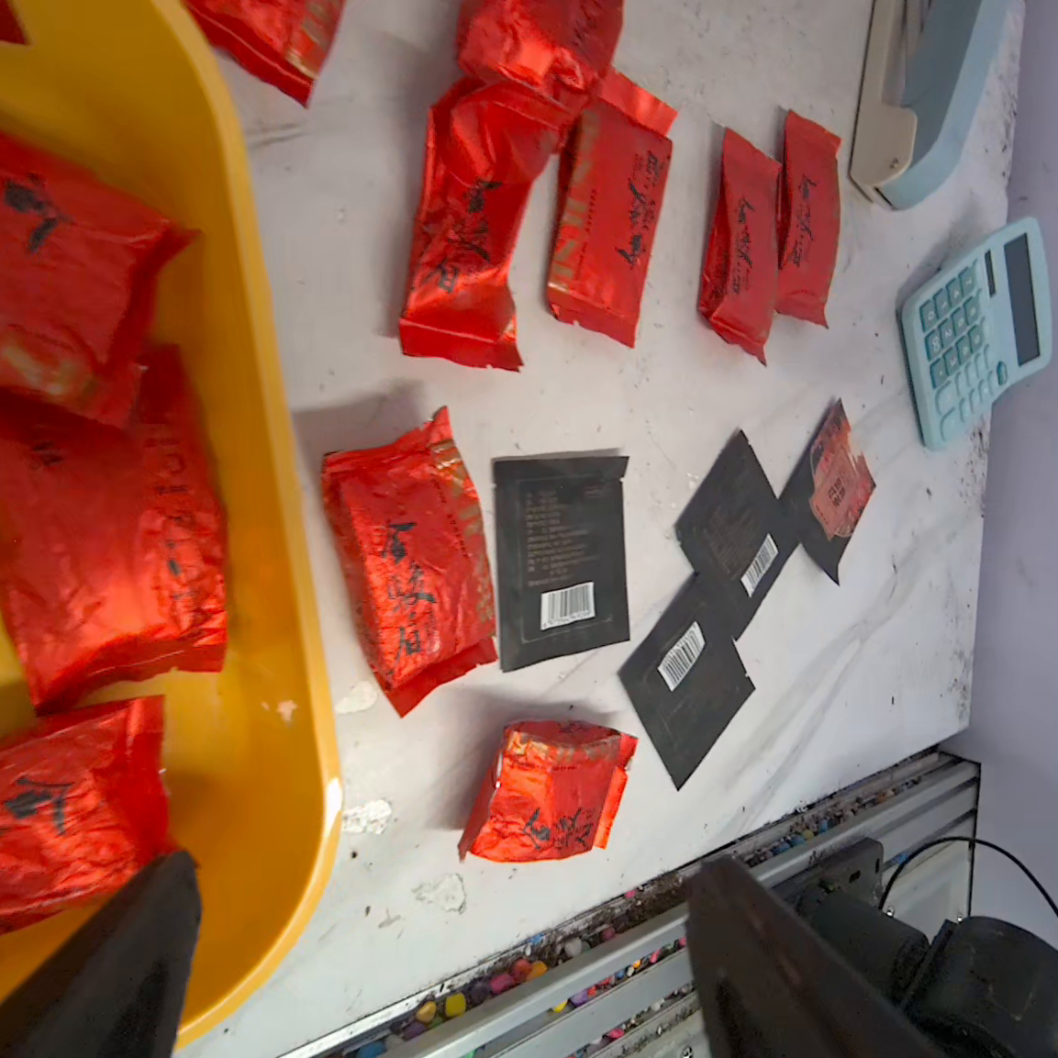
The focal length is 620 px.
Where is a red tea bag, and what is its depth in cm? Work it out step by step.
Pixel: (402, 498)
Edges: (386, 445), (448, 680)
Span in the image = √((448 - 386)² + (680 - 445)²) = 243 px
Real span ≈ 8.8 cm
Distance = focal length · real span / span in the image = 620 · 8.8 / 243 = 22.5 cm
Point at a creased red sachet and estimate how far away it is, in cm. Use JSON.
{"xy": [554, 785], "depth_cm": 26.6}
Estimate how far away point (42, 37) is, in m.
0.152
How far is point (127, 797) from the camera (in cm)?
17.4
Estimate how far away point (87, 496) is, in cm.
16.5
